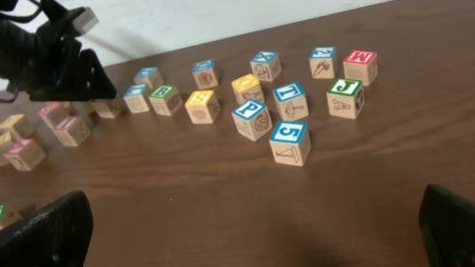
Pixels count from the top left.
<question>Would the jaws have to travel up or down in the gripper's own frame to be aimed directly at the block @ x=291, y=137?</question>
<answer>down</answer>
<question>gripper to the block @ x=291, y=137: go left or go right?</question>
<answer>right</answer>
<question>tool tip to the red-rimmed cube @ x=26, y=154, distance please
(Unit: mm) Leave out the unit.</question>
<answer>431</answer>
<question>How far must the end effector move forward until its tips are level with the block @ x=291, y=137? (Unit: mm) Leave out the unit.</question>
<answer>190</answer>
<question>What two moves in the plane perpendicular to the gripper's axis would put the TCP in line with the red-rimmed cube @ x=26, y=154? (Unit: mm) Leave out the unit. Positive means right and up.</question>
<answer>(-289, -164)</answer>
